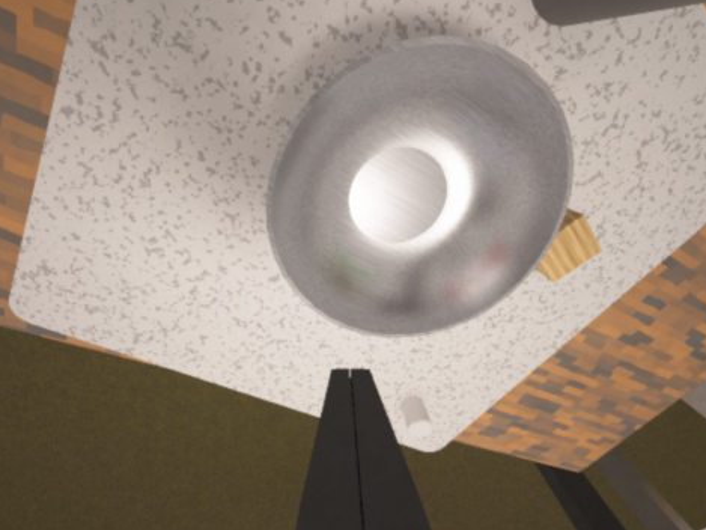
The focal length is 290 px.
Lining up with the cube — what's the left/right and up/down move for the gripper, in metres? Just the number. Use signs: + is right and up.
0.158, 0.022

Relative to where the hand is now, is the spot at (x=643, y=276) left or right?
right

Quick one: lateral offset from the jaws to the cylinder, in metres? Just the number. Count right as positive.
0.077

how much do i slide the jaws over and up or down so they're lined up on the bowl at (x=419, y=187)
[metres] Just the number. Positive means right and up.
0.056, 0.058

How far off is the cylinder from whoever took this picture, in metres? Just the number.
0.290

